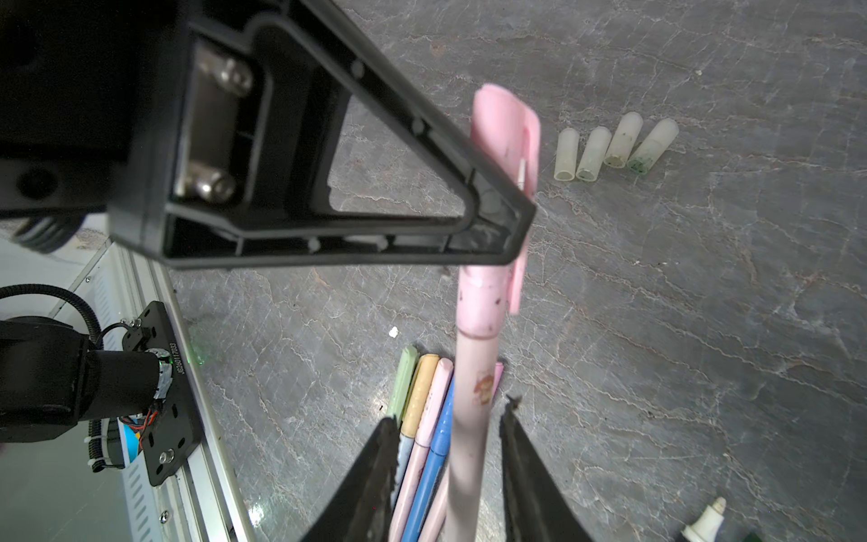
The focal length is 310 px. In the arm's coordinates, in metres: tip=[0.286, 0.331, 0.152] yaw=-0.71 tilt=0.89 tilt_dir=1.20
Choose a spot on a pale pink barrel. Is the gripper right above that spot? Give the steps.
Pale pink barrel: pixel (471, 422)
Going straight down, the gripper lands at: (442, 435)
Error right in the picture ≈ 0.011 m
Error up in the picture ≈ 0.004 m
Picture right, in the arm's axes = (cos(yaw), sin(yaw)) = (cos(-0.71), sin(-0.71)) = (0.758, -0.652)
Picture up, in the arm's axes = (-sin(yaw), cos(yaw)) = (0.652, 0.758)
Move = error right × picture right + error up × picture up = 0.011 × (0.758, -0.652) + 0.004 × (0.652, 0.758) = (0.011, -0.004) m
Target = tip + move = (0.286, 0.331) + (0.011, -0.004) = (0.297, 0.327) m
Distance to move = √(0.011² + (-0.004)²) = 0.012 m
Lined up (within 0.02 m)? 0.012 < 0.02, so yes
